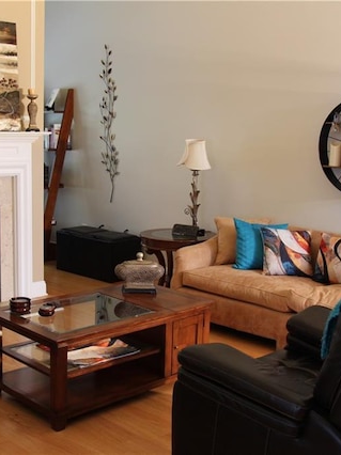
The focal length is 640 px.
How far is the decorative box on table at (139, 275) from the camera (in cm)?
367.2
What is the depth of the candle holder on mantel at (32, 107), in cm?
496.9
